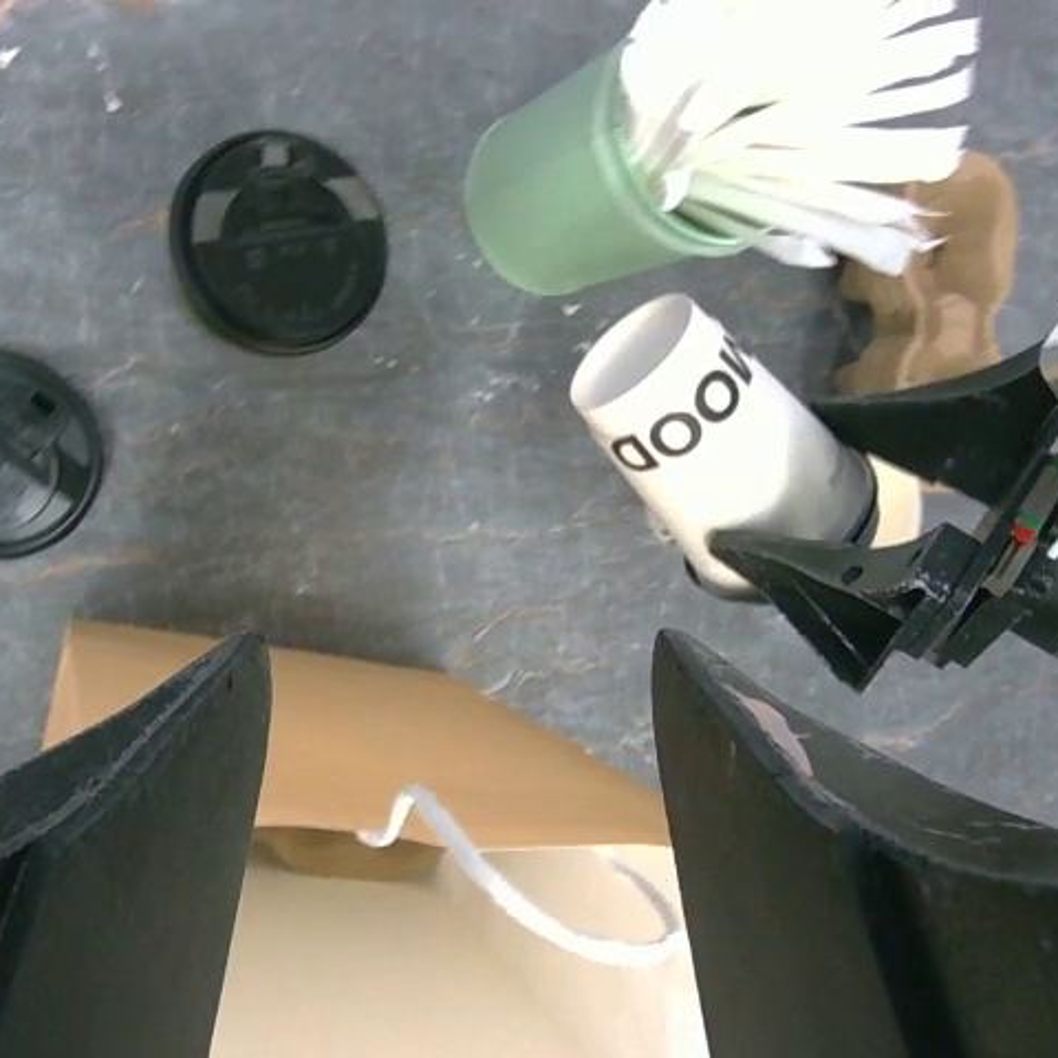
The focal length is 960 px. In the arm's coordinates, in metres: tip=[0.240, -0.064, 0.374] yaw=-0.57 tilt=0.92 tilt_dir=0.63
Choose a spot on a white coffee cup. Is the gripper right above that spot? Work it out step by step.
White coffee cup: pixel (717, 441)
Going straight down, the gripper lands at: (157, 538)
Gap right in the picture ≈ 0.176 m
Gap up in the picture ≈ 0.040 m
Picture right, in the arm's axes = (cos(yaw), sin(yaw)) = (cos(-0.57), sin(-0.57)) = (0.842, -0.540)
Picture up, in the arm's axes = (-sin(yaw), cos(yaw)) = (0.540, 0.842)
Move = gap right × picture right + gap up × picture up = 0.176 × (0.842, -0.540) + 0.040 × (0.540, 0.842) = (0.170, -0.061) m
Goal = tip + move = (0.240, -0.064) + (0.170, -0.061) = (0.410, -0.125) m
Distance to move = √(0.170² + (-0.061)²) = 0.181 m
Lined up (within 0.02 m)? 0.181 ≥ 0.02, so no
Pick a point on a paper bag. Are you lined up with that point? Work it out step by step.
Paper bag: pixel (380, 968)
Going straight down, the gripper lands at: (157, 538)
Gap right in the picture ≈ 0.060 m
Gap up in the picture ≈ -0.164 m
Picture right, in the arm's axes = (cos(yaw), sin(yaw)) = (cos(-0.57), sin(-0.57)) = (0.842, -0.540)
Picture up, in the arm's axes = (-sin(yaw), cos(yaw)) = (0.540, 0.842)
Move = gap right × picture right + gap up × picture up = 0.060 × (0.842, -0.540) + (-0.164) × (0.540, 0.842) = (-0.038, -0.170) m
Goal = tip + move = (0.240, -0.064) + (-0.038, -0.170) = (0.202, -0.234) m
Distance to move = √((-0.038)² + (-0.170)²) = 0.174 m
Lined up (within 0.02 m)? 0.174 ≥ 0.02, so no
